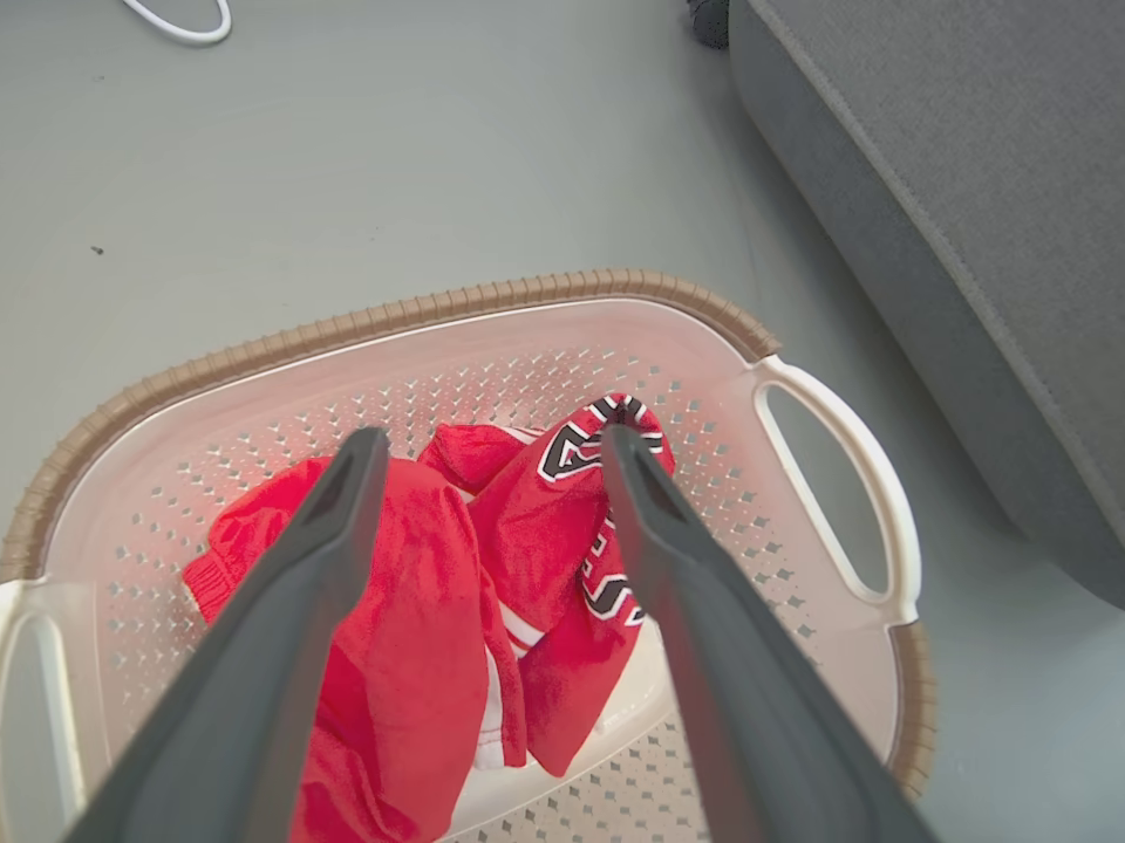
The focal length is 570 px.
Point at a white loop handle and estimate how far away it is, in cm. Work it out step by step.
Position in the image: (779, 376)
Edge pixels: (786, 363), (914, 618)
Span in pixels = √((914 − 786)² + (618 − 363)²) = 285 px
Physical span ≈ 10.7 cm
Distance from the camera = focal length × physical span / span in pixels = 570 × 10.7 / 285 = 21.4 cm
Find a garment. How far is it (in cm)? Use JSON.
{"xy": [483, 642], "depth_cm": 22.0}
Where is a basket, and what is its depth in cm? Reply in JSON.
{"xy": [498, 353], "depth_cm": 26.5}
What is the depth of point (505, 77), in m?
0.497
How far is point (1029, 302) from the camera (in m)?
0.301
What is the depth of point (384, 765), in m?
0.198
